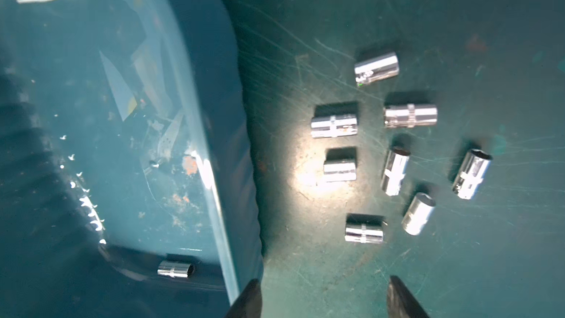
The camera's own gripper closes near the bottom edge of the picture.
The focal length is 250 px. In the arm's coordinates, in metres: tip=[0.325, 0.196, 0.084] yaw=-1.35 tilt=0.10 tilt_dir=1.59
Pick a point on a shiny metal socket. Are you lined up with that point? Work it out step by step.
Shiny metal socket: at (475, 163)
Going straight down, the gripper lands at: (331, 192)
Offset right in the image ≈ 0.079 m
Offset up in the image ≈ 0.028 m
Image right, in the arm's axes = (cos(yaw), sin(yaw)) = (cos(-1.35), sin(-1.35)) = (0.219, -0.976)
Image up, in the arm's axes = (-sin(yaw), cos(yaw)) = (0.976, 0.219)
Move = offset right × image right + offset up × image up = 0.079 × (0.219, -0.976) + 0.028 × (0.976, 0.219) = (0.045, -0.071) m
Target = tip + move = (0.325, 0.196) + (0.045, -0.071) = (0.370, 0.125) m
Distance to move = √(0.045² + (-0.071)²) = 0.084 m
Lined up (within 0.02 m)? 0.084 ≥ 0.02, so no
